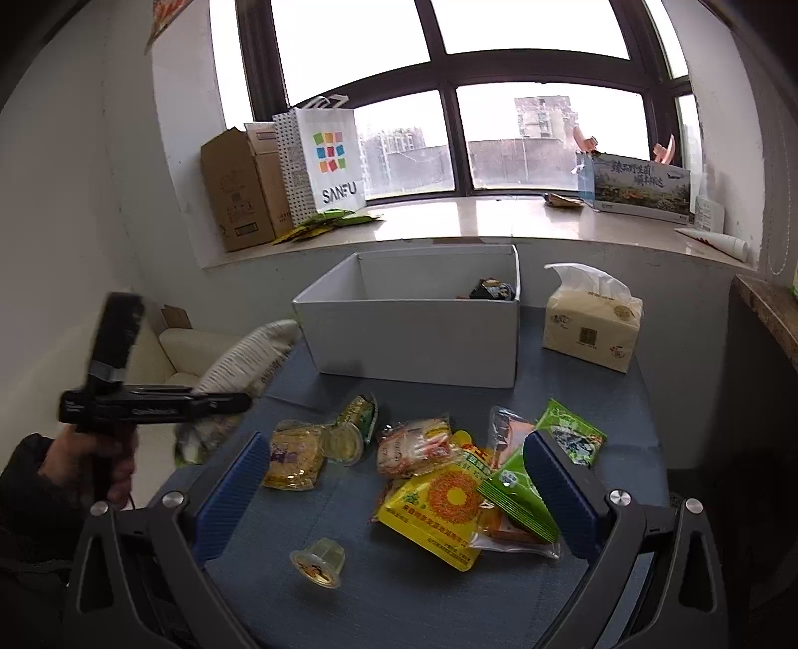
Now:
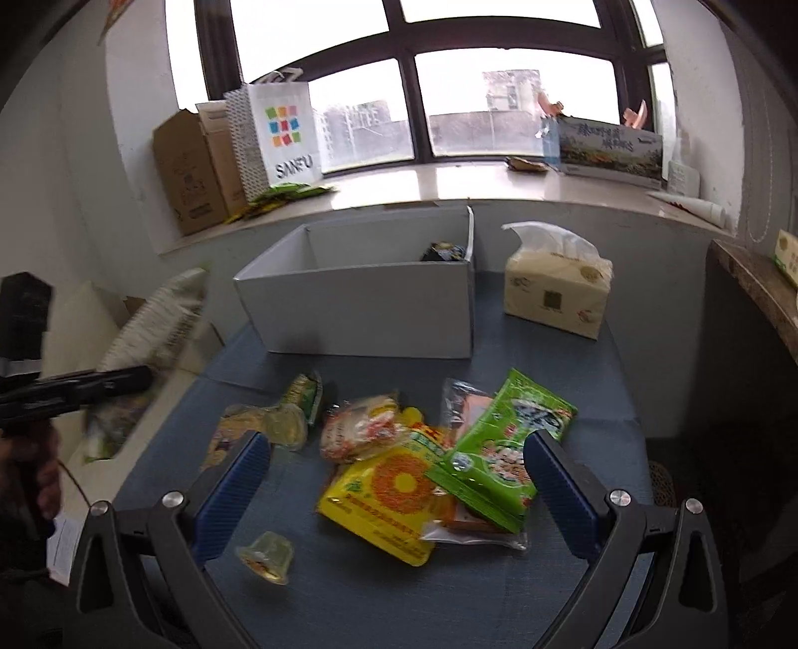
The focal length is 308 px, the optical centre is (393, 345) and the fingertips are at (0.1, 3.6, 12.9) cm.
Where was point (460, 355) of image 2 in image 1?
[504, 385]
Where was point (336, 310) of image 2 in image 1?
[392, 338]
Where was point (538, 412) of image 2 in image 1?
[573, 438]
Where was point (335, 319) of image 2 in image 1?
[390, 347]
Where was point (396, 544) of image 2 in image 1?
[447, 550]
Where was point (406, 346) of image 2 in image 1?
[455, 374]
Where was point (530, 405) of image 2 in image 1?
[567, 431]
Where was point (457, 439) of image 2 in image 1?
[502, 460]
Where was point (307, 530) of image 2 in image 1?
[360, 539]
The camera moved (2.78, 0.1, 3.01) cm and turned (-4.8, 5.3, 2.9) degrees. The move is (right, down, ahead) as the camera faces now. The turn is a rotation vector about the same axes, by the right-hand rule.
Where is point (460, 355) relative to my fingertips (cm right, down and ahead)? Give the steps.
In image 1: (504, 385)
Lens distortion: too large to triangulate
Depth by eye ≈ 34.3 cm
Right of the camera = (x - centre x) × depth / focal length = (460 - 393) × 34.3 / 308 = 7.5 cm
Down from the camera = (y - centre y) × depth / focal length = (355 - 345) × 34.3 / 308 = 1.1 cm
Offset = (right, down, depth) - fingertips = (7.5, 1.1, 34.3) - (0.1, 3.6, 12.9) = (7.4, -2.5, 21.4) cm
Between the fingers? no
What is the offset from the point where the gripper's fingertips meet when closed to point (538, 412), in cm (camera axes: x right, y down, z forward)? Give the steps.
In image 1: (573, 438)
Lens distortion: too large to triangulate
Depth by eye ≈ 24.1 cm
Right of the camera ≈ 12.6 cm
Down from the camera ≈ 5.8 cm
Offset = (right, down, depth) - fingertips = (12.6, 5.8, 24.1) - (0.1, 3.6, 12.9) = (12.5, 2.2, 11.2) cm
Between the fingers? no
